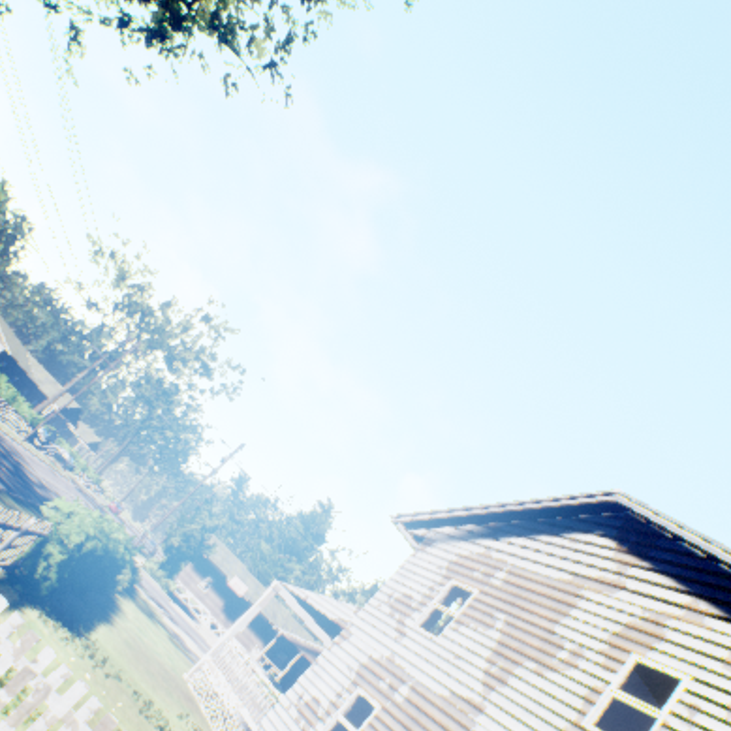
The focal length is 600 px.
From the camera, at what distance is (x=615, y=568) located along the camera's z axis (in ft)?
41.4

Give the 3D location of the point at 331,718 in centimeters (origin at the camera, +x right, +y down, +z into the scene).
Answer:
(-81, 828, 1312)

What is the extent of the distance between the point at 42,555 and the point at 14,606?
117cm

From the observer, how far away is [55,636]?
9793 millimetres

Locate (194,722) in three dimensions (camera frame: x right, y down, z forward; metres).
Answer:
(-4.38, 9.19, 13.93)

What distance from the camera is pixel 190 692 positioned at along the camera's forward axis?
16984mm

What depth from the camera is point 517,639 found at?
486 inches

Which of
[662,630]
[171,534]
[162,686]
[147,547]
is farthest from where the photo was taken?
[147,547]

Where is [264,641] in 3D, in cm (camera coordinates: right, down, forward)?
(-983, 2666, 5390)

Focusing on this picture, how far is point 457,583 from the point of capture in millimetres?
14805

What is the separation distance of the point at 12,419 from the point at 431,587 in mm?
40762

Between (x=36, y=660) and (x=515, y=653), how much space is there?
33.4 feet

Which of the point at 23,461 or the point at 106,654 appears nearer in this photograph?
the point at 106,654

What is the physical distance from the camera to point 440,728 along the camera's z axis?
11415 millimetres

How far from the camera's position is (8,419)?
42.9 meters

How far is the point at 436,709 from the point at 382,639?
2876 millimetres

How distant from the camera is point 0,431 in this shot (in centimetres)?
3473

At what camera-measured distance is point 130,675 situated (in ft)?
40.0

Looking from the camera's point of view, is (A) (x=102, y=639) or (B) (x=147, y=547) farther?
(B) (x=147, y=547)

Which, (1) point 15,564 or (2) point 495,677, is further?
(2) point 495,677

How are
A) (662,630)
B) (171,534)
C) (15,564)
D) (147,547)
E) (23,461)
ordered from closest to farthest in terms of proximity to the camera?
(15,564) → (662,630) → (23,461) → (171,534) → (147,547)

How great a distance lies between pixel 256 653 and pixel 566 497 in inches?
1779

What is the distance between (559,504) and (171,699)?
35.0 ft
